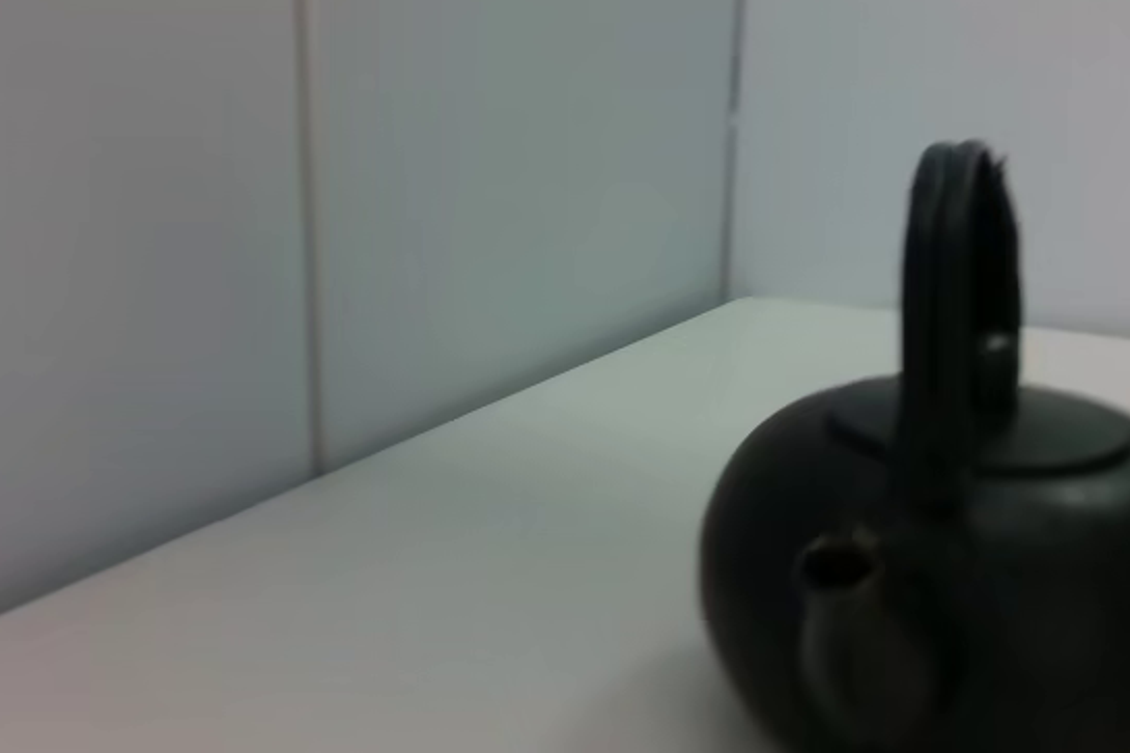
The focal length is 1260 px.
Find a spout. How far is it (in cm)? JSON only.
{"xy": [871, 673], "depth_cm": 25.2}
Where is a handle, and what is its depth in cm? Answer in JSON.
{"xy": [958, 260], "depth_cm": 28.0}
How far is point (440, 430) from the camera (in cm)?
58.6
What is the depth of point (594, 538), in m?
0.464
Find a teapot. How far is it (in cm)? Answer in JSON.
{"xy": [927, 538], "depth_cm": 27.6}
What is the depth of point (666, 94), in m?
0.716
